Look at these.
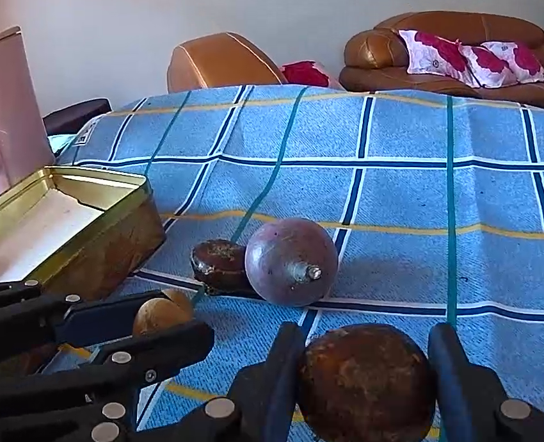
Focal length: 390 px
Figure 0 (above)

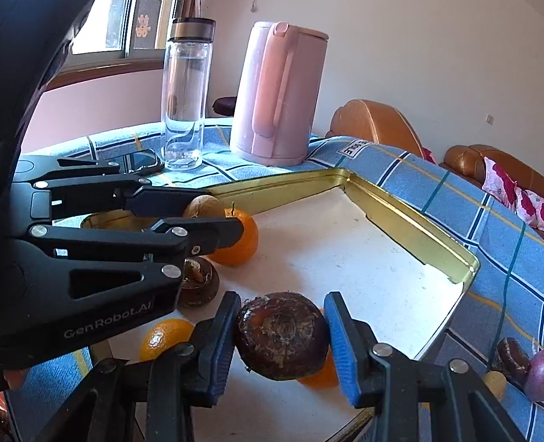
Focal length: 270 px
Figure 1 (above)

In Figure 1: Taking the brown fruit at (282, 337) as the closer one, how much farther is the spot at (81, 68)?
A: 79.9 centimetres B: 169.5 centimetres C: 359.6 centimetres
A
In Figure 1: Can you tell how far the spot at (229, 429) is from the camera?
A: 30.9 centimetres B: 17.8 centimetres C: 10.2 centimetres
C
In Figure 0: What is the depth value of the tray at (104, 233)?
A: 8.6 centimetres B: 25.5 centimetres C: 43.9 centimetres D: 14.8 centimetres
B
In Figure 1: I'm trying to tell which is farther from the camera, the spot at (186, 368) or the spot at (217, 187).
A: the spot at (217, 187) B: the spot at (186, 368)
A
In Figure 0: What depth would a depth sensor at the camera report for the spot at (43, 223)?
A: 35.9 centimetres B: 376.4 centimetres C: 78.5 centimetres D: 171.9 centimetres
A
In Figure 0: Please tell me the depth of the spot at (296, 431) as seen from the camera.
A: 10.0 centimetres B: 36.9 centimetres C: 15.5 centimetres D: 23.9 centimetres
C
